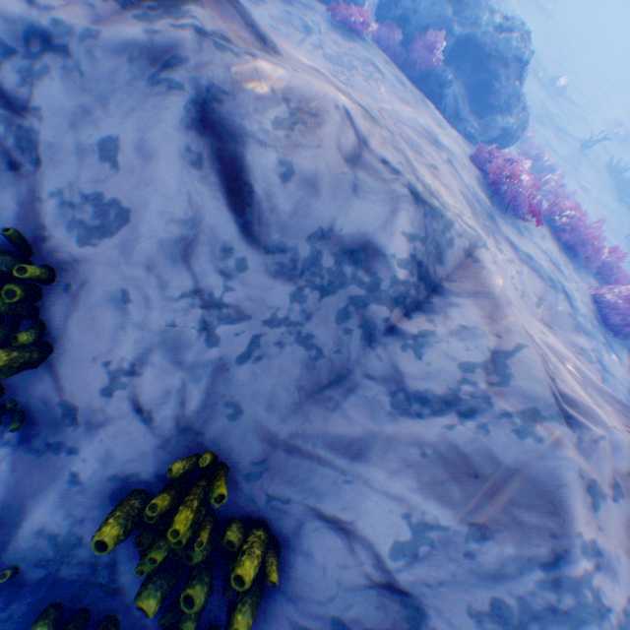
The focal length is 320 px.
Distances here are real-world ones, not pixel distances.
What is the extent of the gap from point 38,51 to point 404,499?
175 inches

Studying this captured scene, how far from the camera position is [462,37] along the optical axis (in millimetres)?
8891

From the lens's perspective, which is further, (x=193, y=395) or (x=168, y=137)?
(x=193, y=395)

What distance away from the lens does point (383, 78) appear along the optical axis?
7.11 metres

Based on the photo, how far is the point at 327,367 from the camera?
2.77 meters

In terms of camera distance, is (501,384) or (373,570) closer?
(373,570)

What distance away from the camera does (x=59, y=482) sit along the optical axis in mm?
2711

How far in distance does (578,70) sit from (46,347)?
113 ft

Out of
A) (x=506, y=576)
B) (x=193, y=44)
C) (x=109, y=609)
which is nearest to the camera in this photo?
(x=506, y=576)

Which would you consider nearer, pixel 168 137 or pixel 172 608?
pixel 168 137

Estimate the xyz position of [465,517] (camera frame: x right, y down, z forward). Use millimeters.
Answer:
(1168, 1574, 2451)

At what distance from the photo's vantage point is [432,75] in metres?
8.78

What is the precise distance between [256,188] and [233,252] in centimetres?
55

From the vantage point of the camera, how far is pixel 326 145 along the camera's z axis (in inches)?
106

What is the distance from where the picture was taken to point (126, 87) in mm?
2453

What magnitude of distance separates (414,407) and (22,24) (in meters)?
4.18

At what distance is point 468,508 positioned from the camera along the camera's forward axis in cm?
246

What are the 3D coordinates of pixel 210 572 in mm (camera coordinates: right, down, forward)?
(-840, 2064, 2525)

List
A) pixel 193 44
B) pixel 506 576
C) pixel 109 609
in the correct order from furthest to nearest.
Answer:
pixel 109 609
pixel 193 44
pixel 506 576

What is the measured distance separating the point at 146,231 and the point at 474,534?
3446 millimetres

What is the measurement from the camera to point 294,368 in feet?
8.94

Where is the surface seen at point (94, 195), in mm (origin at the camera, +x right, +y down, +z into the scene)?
(-1746, -945, 2488)

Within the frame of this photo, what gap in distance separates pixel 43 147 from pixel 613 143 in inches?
1139
